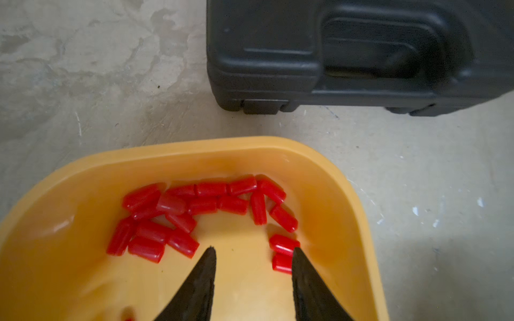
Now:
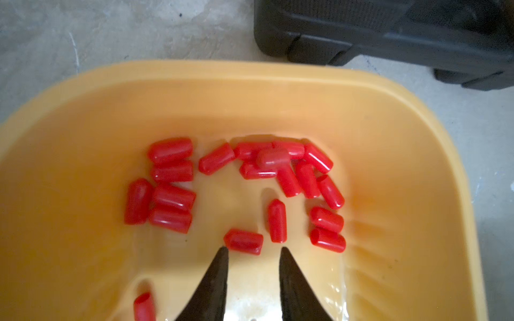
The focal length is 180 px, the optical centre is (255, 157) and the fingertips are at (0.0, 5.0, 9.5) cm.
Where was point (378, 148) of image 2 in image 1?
[309, 185]
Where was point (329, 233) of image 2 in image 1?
[287, 258]
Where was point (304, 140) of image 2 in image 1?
[259, 176]
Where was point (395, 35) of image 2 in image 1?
[321, 91]
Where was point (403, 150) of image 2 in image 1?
[323, 189]
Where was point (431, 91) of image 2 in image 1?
[384, 120]
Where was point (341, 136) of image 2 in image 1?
[283, 174]
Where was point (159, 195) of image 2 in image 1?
[137, 232]
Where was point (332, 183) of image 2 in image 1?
[286, 211]
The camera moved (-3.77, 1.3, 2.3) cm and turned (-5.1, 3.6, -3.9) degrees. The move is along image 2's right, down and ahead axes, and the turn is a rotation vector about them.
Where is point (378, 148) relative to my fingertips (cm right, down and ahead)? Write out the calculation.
Match in image 1: (309, 185)
Lens distortion: small
Without the rotation = (309, 185) rotated by (5.1, -3.6, 3.9) degrees = (295, 172)
Shift in x = 295 - 378 = -83 px
Pixels from centre = 295 - 255 = 40 px
Depth = (focal length * move right - pixels from centre * move ahead) / shift = (180 * (-3.77) - 40 * 2.3) / (-83) = (-678.6 - 92) / (-83) = -770.6 / (-83) = 9.3 cm
Right of the camera = (x - centre x) * depth / focal length = (378 - 255) * 9.3 / 180 = 6.4 cm
Down from the camera = (y - centre y) * depth / focal length = (148 - 157) * 9.3 / 180 = -0.5 cm
From the fingertips = (right, down, depth) - fingertips = (6.4, -0.5, 9.3) - (0.0, 5.0, 9.5) = (6.4, -5.5, -0.2) cm
Would the fingertips close on that exact spot? no
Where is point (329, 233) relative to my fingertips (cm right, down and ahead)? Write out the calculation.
Match in image 1: (287, 258)
Lens distortion: small
Without the rotation = (287, 258) rotated by (5.1, -3.6, 3.9) degrees = (268, 239)
Shift in x = 268 - 329 = -61 px
Pixels from centre = 268 - 255 = 13 px
Depth = (focal length * move right - pixels from centre * move ahead) / shift = (180 * (-3.77) - 13 * 2.3) / (-61) = (-678.6 - 29.9) / (-61) = -708.5 / (-61) = 11.6 cm
Right of the camera ≈ 4.8 cm
Down from the camera ≈ 4.6 cm
From the fingertips = (right, down, depth) - fingertips = (4.8, 4.6, 11.6) - (0.0, 5.0, 9.5) = (4.8, -0.4, 2.1) cm
Would the fingertips close on that exact spot? no
